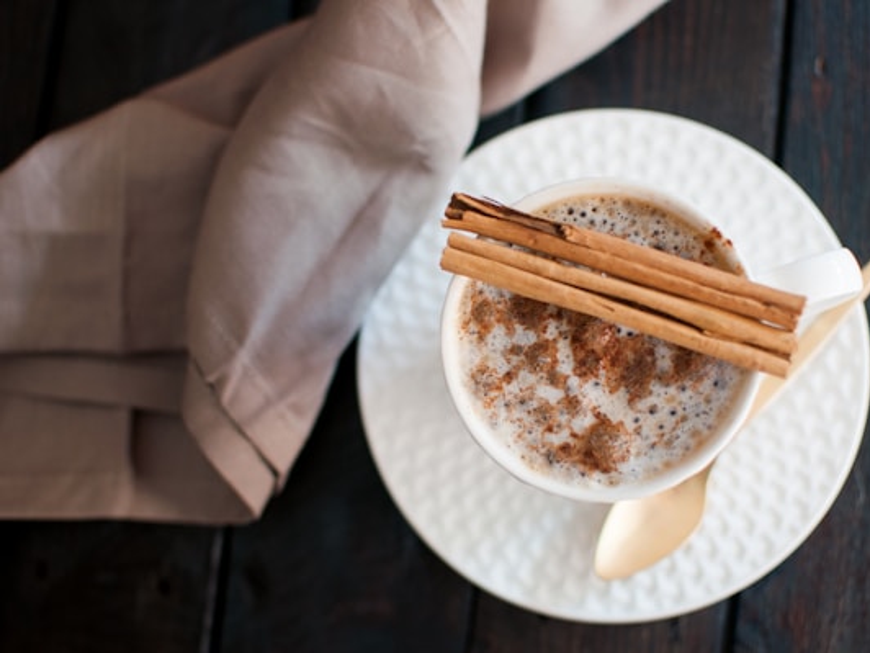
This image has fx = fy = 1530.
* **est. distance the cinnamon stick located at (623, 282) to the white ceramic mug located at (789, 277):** 4 centimetres
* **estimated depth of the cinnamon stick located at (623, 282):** 42 centimetres
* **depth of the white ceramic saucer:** 47 centimetres
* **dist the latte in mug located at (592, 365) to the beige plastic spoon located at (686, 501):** 6 centimetres
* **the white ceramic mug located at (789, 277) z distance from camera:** 41 centimetres
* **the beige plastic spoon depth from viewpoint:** 46 centimetres
